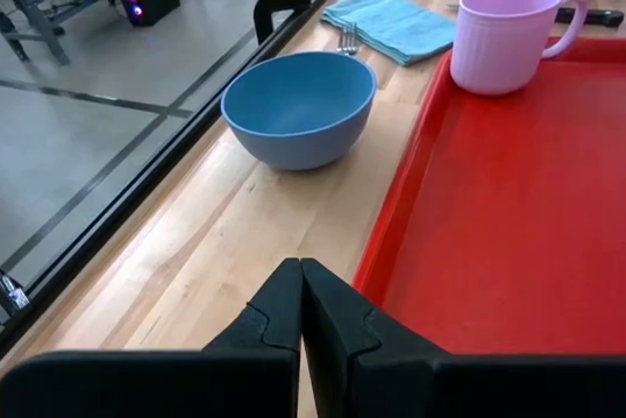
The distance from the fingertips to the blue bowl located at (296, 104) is 35.9 centimeters.
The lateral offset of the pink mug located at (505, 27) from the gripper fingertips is 21.6 centimeters right.
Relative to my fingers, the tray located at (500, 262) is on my right.
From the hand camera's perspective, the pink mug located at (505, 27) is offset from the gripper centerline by 10.1 centimeters up.
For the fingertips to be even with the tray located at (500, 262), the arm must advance 15.9 centimeters.
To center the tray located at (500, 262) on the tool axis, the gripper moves 16.5 centimeters right and 7.7 centimeters down.
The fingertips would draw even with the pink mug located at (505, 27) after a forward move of 30.1 centimeters.
